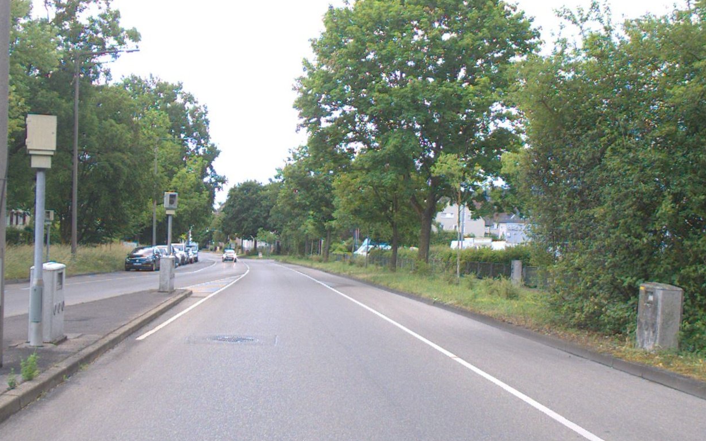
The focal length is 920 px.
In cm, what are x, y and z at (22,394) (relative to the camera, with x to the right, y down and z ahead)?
(-302, 152, 827)

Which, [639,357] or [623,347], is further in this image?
[623,347]

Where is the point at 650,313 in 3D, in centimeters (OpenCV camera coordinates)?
(428, 128, 1349)

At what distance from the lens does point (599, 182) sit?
613 inches

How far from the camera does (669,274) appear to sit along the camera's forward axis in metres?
15.9

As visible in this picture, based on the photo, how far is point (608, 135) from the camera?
48.1ft

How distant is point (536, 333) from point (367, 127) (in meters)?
33.1

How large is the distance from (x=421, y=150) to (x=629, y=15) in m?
24.2

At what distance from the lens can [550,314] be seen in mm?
17530

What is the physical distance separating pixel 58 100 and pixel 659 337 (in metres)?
40.7

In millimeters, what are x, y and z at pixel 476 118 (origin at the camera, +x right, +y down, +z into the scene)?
(5224, -4119, 39704)

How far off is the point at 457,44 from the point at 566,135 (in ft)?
77.2

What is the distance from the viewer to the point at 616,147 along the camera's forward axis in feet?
49.4

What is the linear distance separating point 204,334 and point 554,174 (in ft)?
23.1

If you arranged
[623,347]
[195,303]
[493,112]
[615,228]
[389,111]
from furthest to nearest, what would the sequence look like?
[389,111] → [493,112] → [195,303] → [615,228] → [623,347]

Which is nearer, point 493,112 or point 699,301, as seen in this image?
point 699,301

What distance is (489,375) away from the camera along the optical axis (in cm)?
1141

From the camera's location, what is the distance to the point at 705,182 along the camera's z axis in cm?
1379

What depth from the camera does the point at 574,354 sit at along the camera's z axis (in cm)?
1400

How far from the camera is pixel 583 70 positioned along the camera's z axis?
49.1 ft

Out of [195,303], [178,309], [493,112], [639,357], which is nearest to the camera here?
[639,357]

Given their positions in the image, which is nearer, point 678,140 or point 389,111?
point 678,140

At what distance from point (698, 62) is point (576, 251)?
479cm
